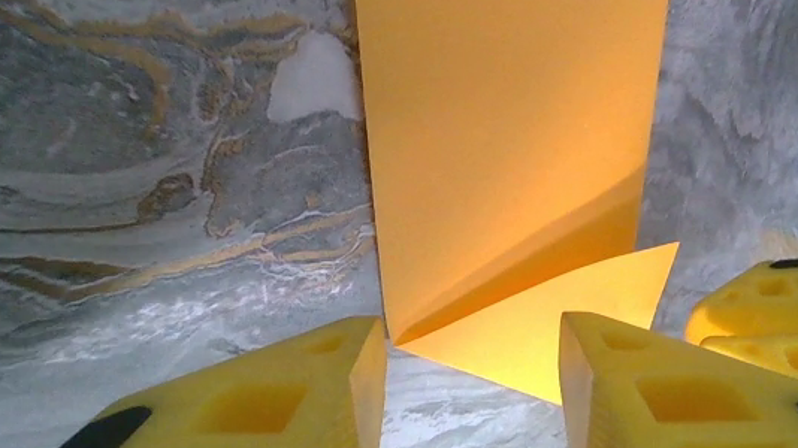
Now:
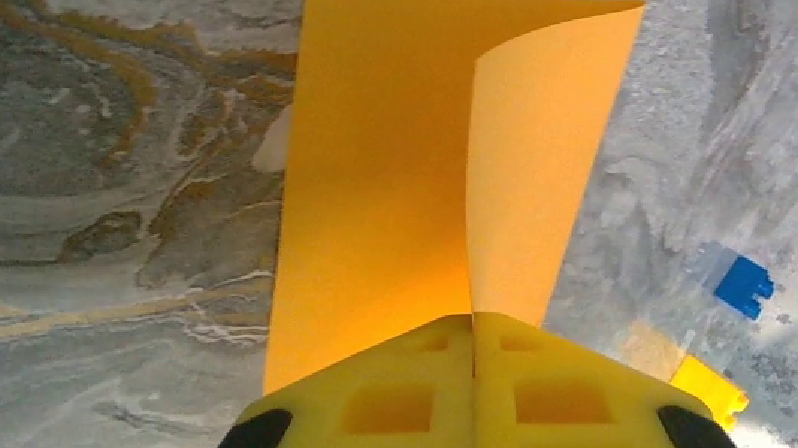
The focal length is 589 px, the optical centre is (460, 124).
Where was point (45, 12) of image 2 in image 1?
[62, 26]
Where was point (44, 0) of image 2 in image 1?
[58, 17]
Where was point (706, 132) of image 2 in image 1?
[740, 6]
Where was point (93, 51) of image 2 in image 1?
[107, 48]
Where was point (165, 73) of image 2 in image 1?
[169, 55]
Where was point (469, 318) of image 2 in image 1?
on the gripper
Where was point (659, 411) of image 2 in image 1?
on the gripper
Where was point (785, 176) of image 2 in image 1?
out of view
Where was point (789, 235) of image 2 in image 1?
out of view
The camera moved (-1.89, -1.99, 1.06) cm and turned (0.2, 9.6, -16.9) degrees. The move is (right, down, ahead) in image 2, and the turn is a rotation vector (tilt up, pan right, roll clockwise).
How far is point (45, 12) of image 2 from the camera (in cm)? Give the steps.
Match in image 1: (62, 26)
Lens distortion: small
With the camera's turn undone = (62, 26) rotated by (-0.2, -9.6, 16.9) degrees = (-45, -128)
Shift in y = -128 − 12 = -140 px
Pixels from centre = -128 − 124 = -252 px
Depth = (focal length × move down − pixels from centre × move ahead) / shift = (589 × (-1.99) − (-252) × 1.06) / (-140) = (-1172.11 − (-267.12)) / (-140) = -904.99 / (-140) = 6.5 cm
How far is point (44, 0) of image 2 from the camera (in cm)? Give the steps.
Match in image 1: (58, 17)
Lens distortion: small
With the camera's turn undone = (58, 17) rotated by (-0.2, -9.6, 16.9) degrees = (-46, -139)
Shift in y = -139 − 0 = -139 px
Pixels from centre = -139 − 124 = -263 px
Depth = (focal length × move down − pixels from centre × move ahead) / shift = (589 × (-1.99) − (-263) × 1.06) / (-139) = (-1172.11 − (-278.78)) / (-139) = -893.33 / (-139) = 6.4 cm
